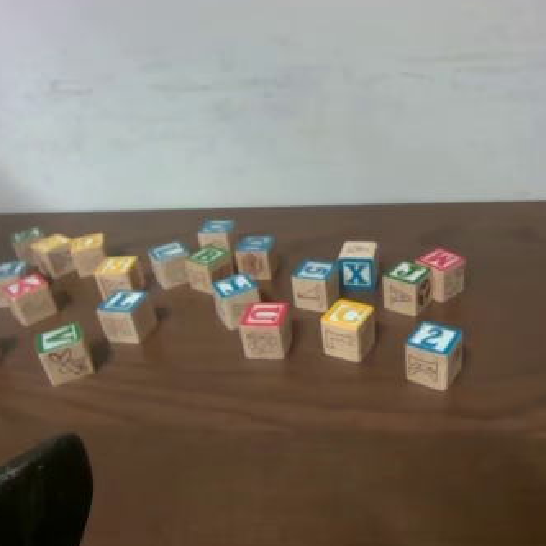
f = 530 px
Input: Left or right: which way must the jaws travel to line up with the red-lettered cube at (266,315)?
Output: In the photo, the red-lettered cube at (266,315) is found to the left of the gripper.
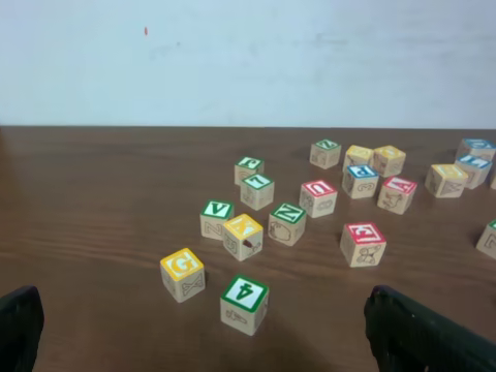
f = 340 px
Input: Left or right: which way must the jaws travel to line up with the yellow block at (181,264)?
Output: In the photo, the yellow block at (181,264) is found to the left of the gripper.
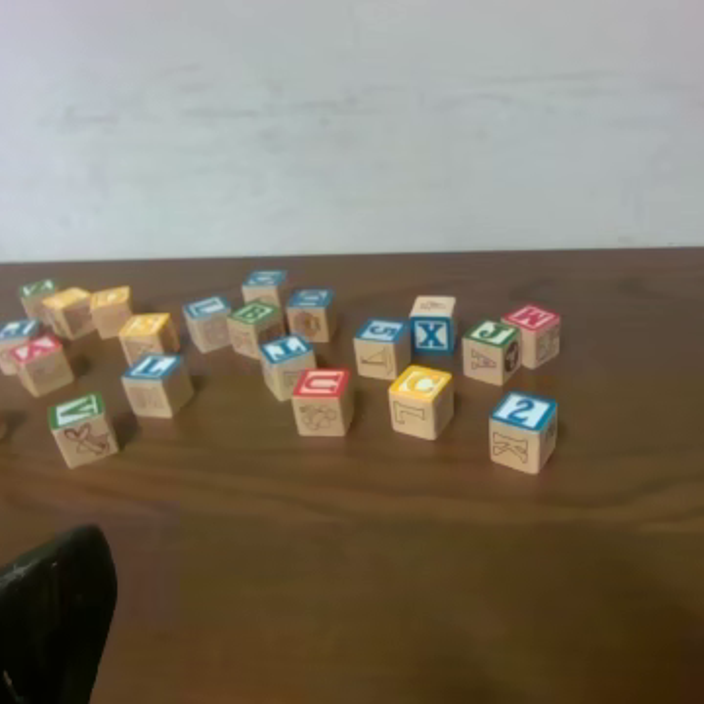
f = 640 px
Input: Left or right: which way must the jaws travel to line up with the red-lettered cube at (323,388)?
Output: In the photo, the red-lettered cube at (323,388) is found to the left of the gripper.
